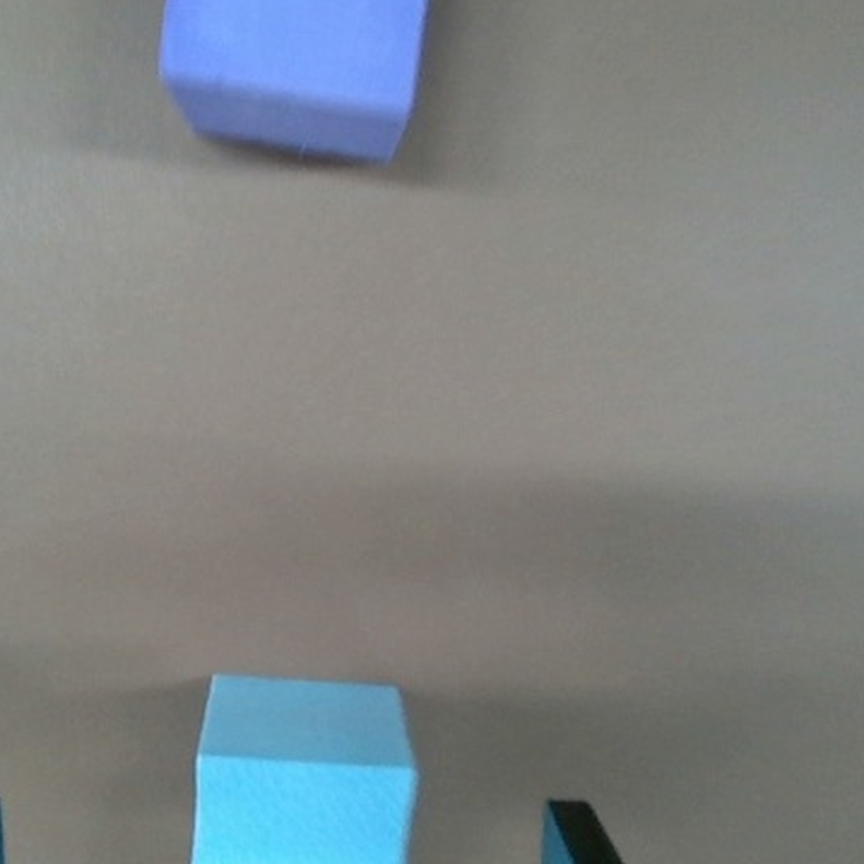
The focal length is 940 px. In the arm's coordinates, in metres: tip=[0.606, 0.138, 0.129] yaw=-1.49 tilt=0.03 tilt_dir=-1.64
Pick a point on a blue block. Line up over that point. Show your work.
Blue block: pixel (306, 773)
Spot straight below the gripper: (291, 618)
Offset right in the image ≈ 0.005 m
Offset up in the image ≈ -0.027 m
Image right, in the arm's axes = (cos(yaw), sin(yaw)) = (cos(-1.49), sin(-1.49)) = (0.081, -0.997)
Image up, in the arm's axes = (-sin(yaw), cos(yaw)) = (0.997, 0.081)
Move = offset right × image right + offset up × image up = 0.005 × (0.081, -0.997) + (-0.027) × (0.997, 0.081) = (-0.027, -0.007) m
Goal = tip + move = (0.606, 0.138) + (-0.027, -0.007) = (0.579, 0.131) m
Length of the move = √((-0.027)² + (-0.007)²) = 0.028 m
Lined up to begin with (within 0.02 m)? 0.028 ≥ 0.02, so no
